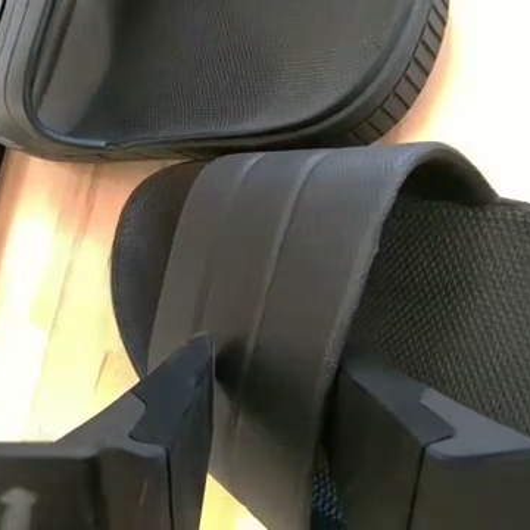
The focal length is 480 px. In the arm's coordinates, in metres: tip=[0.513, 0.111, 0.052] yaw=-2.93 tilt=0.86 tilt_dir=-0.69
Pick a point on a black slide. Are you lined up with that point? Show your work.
Black slide: pixel (121, 80)
Where the gripper would land if it went straight down: (265, 352)
Gap right in the image ≈ -0.078 m
Gap up in the image ≈ 0.120 m
Image right, in the arm's axes = (cos(yaw), sin(yaw)) = (cos(-2.93), sin(-2.93)) = (-0.978, -0.210)
Image up, in the arm's axes = (-sin(yaw), cos(yaw)) = (0.210, -0.978)
Move = gap right × image right + gap up × image up = -0.078 × (-0.978, -0.210) + 0.120 × (0.210, -0.978) = (0.101, -0.101) m
Goal = tip + move = (0.513, 0.111) + (0.101, -0.101) = (0.614, 0.010) m
Length of the move = √(0.101² + (-0.101)²) = 0.143 m
Lined up (within 0.02 m)? 0.143 ≥ 0.02, so no
